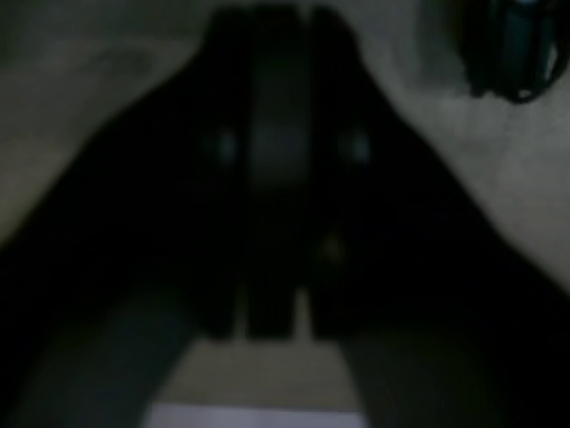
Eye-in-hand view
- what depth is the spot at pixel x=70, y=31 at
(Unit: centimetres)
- Roughly 75.5 cm.
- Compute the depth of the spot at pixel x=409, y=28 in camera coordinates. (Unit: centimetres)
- It's roughly 73.0 cm from the lens.
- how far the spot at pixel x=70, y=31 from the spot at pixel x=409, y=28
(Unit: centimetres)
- Somewhere around 33.0 cm.
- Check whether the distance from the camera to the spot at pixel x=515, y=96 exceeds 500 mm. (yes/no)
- yes
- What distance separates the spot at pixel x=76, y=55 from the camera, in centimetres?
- Looks like 77.5 cm.
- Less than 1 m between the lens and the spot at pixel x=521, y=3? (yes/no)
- yes
